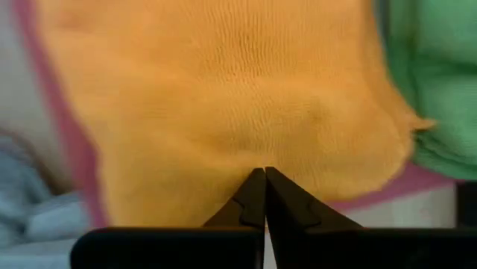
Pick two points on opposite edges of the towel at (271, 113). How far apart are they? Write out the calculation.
True size ~ 16.2 cm
Opposite edges: (74, 113), (414, 113)
Size in pixels = 414 - 74 = 340 px
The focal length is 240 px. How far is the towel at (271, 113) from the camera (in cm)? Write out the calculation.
Depth = focal length * true size / size in pixels = 240 * 16.2 / 340 = 11.4 cm
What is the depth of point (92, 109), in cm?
10.6
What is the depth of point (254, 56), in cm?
10.9
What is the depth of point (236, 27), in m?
0.107
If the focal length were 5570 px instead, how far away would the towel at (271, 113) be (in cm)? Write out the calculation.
Depth = focal length * true size / size in pixels = 5570 * 16.2 / 340 = 265.4 cm
